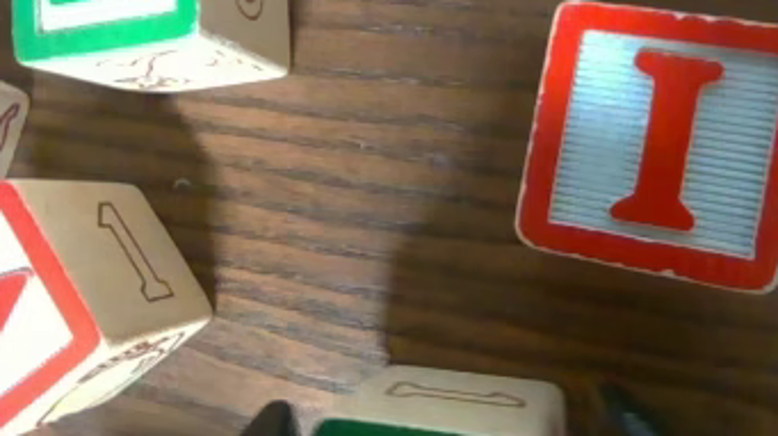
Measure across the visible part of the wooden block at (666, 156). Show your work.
Real size ≈ 2.9 cm
Endpoints: (645, 270), (693, 17)
Apparent size = √((693 - 645)² + (270 - 17)²) = 258 px
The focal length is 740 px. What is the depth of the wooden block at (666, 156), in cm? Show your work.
Depth = focal length × real size / apparent size = 740 × 2.9 / 258 = 8.3 cm
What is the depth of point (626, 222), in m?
0.08
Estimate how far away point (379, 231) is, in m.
0.12
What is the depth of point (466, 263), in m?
0.12
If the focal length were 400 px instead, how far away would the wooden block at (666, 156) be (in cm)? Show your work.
Depth = focal length × real size / apparent size = 400 × 2.9 / 258 = 4.5 cm
